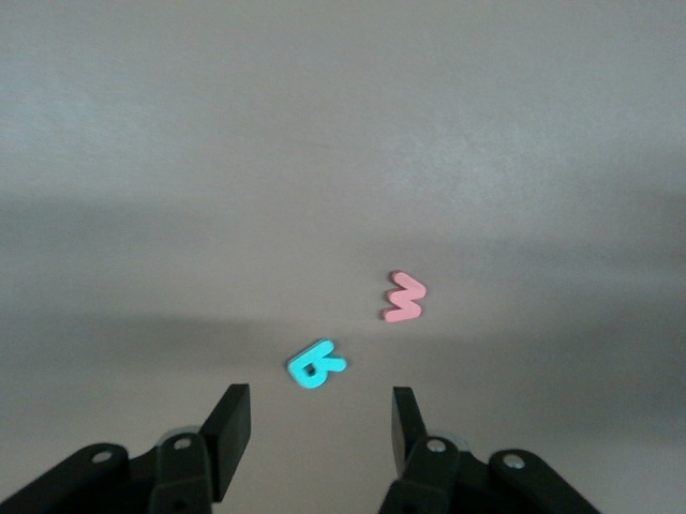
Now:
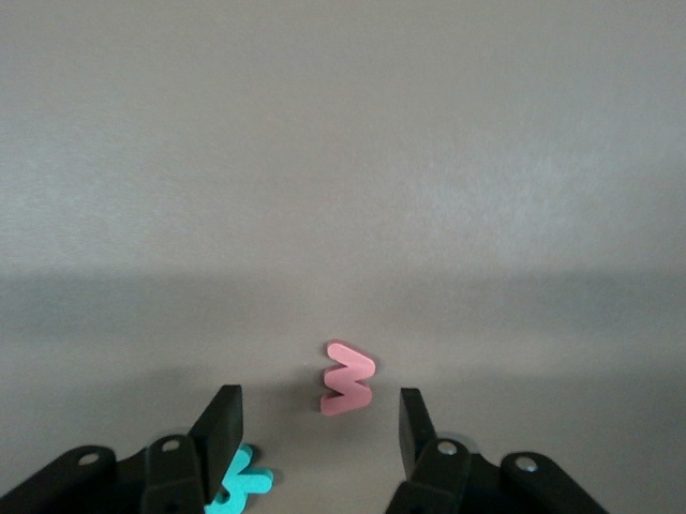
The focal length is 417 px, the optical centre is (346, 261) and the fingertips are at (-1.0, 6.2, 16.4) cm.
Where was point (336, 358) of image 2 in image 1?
[399, 283]
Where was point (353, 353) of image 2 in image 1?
[411, 280]
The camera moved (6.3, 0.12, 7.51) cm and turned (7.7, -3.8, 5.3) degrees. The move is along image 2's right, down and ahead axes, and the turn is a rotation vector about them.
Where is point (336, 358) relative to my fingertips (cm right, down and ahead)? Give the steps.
Match in image 1: (399, 283)
Lens distortion: small
Without the rotation = (399, 283) rotated by (-7.7, 3.8, -5.3) degrees = (433, 334)
Parallax in x = 433 - 336 = 97 px
Pixels from centre = 433 - 346 = 87 px
Depth = (focal length * move right - pixels from centre * move ahead) / parallax = (417 * 6.3 - 87 * 7.51) / 97 = (2627.1 - 653.37) / 97 = 1973.73 / 97 = 20.3 cm
Right of the camera = (x - centre x) * depth / focal length = (336 - 346) * 20.3 / 417 = -0.5 cm
Down from the camera = (y - centre y) * depth / focal length = (358 - 261) * 20.3 / 417 = 4.7 cm
Offset = (right, down, depth) - fingertips = (-0.5, 4.7, 20.3) - (-1.0, 6.2, 16.4) = (0.5, -1.5, 3.9) cm
Between the fingers? no
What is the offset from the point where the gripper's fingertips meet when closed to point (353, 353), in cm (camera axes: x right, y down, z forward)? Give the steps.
Match in image 1: (411, 280)
Lens distortion: small
Without the rotation = (411, 280) rotated by (-7.7, 3.8, -5.3) degrees = (445, 330)
Parallax in x = 445 - 353 = 92 px
Pixels from centre = 445 - 346 = 99 px
Depth = (focal length * move right - pixels from centre * move ahead) / parallax = (417 * 6.3 - 99 * 7.51) / 92 = (2627.1 - 743.49) / 92 = 1883.61 / 92 = 20.5 cm
Right of the camera = (x - centre x) * depth / focal length = (353 - 346) * 20.5 / 417 = 0.3 cm
Down from the camera = (y - centre y) * depth / focal length = (353 - 261) * 20.5 / 417 = 4.5 cm
Offset = (right, down, depth) - fingertips = (0.3, 4.5, 20.5) - (-1.0, 6.2, 16.4) = (1.3, -1.7, 4.1) cm
Between the fingers? no
